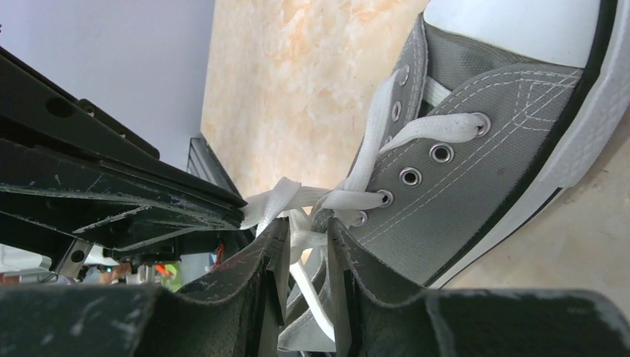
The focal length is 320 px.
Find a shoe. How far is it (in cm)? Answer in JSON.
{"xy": [501, 100], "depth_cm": 11.0}
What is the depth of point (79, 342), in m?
0.03
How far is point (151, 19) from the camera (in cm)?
59.0
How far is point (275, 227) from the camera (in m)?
0.13
